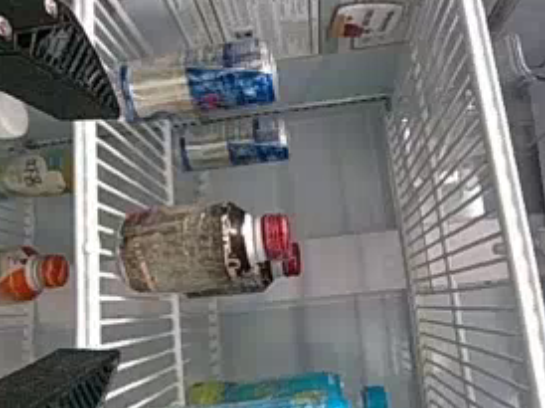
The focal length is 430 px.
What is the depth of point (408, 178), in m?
0.56
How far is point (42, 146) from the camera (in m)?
0.64
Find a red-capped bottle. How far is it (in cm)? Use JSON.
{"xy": [18, 271], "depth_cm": 48.5}
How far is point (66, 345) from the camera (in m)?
0.63
